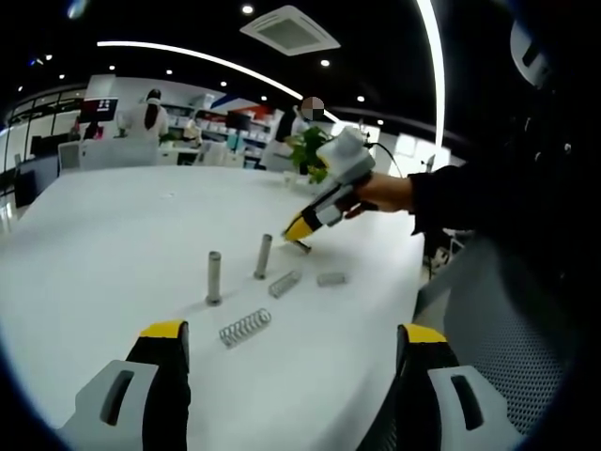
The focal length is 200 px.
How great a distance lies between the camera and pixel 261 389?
11.5 centimetres

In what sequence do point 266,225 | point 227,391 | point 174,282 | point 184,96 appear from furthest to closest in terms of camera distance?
point 184,96
point 266,225
point 174,282
point 227,391

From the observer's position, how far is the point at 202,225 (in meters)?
0.352

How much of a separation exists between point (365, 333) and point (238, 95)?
5.707 metres

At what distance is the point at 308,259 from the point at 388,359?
20.7 centimetres

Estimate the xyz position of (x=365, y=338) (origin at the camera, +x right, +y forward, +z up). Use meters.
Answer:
(0.075, 0.191, -0.118)

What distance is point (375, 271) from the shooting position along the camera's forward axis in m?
0.355

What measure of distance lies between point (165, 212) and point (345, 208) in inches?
14.19

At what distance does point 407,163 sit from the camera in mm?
4172

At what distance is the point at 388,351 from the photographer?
17.6 cm

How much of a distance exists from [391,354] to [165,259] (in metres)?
0.302

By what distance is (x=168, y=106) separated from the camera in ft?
10.219

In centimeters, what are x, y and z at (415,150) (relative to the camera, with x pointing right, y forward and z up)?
(288.5, 398.6, 203.2)

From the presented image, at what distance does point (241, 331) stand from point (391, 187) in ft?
0.903

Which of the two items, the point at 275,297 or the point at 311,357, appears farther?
the point at 275,297

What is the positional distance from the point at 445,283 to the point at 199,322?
357 millimetres

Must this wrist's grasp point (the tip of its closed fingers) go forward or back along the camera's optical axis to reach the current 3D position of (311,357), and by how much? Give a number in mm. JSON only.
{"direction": "forward", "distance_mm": 41}

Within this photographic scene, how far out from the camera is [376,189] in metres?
0.277

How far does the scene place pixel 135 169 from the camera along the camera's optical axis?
2.233ft

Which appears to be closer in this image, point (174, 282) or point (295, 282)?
point (174, 282)

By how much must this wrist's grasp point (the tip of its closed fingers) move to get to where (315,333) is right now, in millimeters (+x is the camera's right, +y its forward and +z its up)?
(13, 72, -45)

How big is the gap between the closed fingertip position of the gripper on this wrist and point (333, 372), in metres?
0.077

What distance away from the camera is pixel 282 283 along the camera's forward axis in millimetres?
249

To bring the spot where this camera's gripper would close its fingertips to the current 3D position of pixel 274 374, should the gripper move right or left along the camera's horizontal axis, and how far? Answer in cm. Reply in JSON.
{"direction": "left", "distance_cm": 2.3}

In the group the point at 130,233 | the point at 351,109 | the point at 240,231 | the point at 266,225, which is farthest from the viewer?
the point at 351,109

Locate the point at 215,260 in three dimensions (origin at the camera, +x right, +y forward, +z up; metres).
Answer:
(-0.072, 0.161, -0.024)

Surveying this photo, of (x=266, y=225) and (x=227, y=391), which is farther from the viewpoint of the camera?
(x=266, y=225)
